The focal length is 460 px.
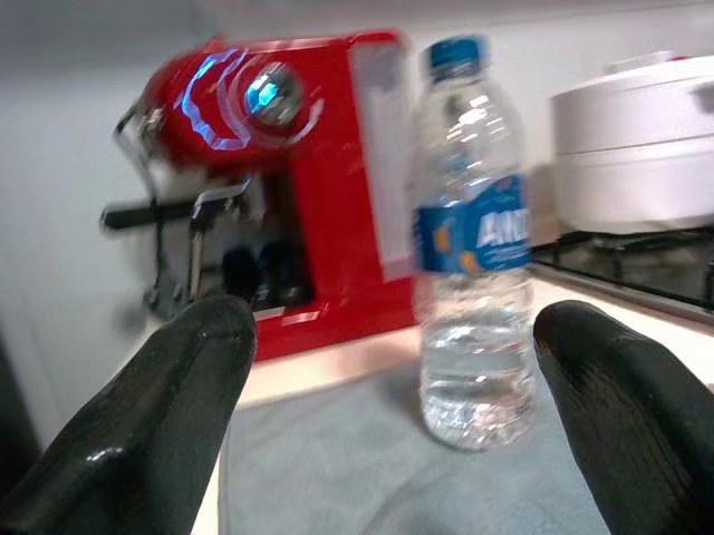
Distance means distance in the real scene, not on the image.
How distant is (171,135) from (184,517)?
37.5 centimetres

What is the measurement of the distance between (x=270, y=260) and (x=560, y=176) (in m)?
0.361

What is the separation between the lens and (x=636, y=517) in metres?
0.068

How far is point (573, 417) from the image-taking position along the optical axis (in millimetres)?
84

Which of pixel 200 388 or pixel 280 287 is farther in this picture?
pixel 280 287

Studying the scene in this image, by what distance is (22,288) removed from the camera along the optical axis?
55.7 cm

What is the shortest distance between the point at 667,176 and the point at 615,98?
0.321 feet

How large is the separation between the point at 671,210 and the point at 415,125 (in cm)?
38.7

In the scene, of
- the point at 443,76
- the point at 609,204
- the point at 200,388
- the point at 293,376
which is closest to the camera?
the point at 200,388

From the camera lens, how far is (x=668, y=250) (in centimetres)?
49.8

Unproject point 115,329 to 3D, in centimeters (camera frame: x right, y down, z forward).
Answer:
(-32.2, 7.9, 59.4)

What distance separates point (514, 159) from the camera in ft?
0.703

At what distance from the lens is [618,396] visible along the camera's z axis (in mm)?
70

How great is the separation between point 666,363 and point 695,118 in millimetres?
516

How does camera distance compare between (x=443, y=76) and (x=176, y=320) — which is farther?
(x=443, y=76)

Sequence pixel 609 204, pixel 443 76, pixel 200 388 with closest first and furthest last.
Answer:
pixel 200 388
pixel 443 76
pixel 609 204

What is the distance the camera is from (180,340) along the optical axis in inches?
2.86

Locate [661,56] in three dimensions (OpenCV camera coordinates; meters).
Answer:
(0.343, -0.245, 0.525)

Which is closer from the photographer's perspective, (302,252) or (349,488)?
(349,488)

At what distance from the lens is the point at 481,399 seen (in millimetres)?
242

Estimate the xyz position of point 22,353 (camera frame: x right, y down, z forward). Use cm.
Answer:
(-42.6, 10.7, 57.0)

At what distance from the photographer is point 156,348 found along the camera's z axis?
7.1 cm
